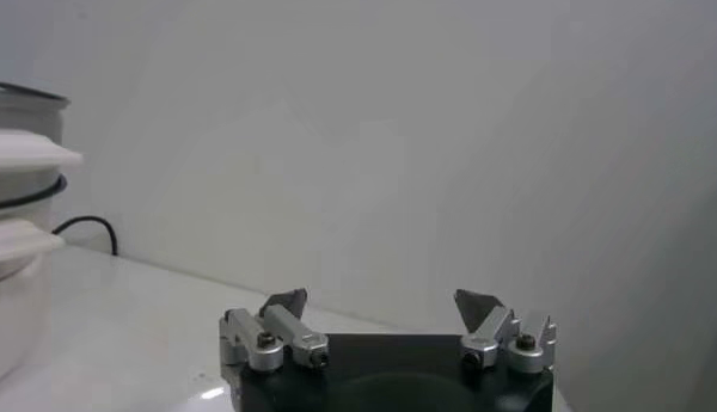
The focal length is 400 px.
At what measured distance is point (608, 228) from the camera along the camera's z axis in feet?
1.728

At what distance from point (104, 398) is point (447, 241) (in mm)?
421

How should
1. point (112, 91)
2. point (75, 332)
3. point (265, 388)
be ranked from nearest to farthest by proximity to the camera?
point (265, 388), point (75, 332), point (112, 91)

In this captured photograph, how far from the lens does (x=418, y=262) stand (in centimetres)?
56.3

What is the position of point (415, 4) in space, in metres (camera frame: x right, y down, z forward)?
(0.073, -0.259, 0.505)

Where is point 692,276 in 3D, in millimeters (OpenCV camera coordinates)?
(458, 97, 527)

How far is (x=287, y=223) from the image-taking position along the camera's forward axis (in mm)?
576

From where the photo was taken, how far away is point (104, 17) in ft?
1.831

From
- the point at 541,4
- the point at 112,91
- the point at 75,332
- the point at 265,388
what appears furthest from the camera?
the point at 112,91

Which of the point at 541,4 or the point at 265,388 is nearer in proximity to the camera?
the point at 265,388

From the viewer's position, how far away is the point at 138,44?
56.3 centimetres

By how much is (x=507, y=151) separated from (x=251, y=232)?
0.379 metres

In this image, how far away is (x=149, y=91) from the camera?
57.4 centimetres

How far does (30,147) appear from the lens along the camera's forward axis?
0.242 metres

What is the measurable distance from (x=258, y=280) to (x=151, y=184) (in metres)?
0.216

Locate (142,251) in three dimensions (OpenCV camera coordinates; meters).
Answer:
(-0.333, 0.070, 0.607)

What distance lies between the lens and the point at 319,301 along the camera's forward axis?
58.8 centimetres

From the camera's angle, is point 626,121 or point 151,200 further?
point 151,200

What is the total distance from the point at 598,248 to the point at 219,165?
54.6 cm

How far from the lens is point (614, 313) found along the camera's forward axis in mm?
547

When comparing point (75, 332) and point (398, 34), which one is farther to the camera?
point (398, 34)

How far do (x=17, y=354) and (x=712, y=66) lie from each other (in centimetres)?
78.3

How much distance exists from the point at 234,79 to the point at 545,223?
47.8 centimetres
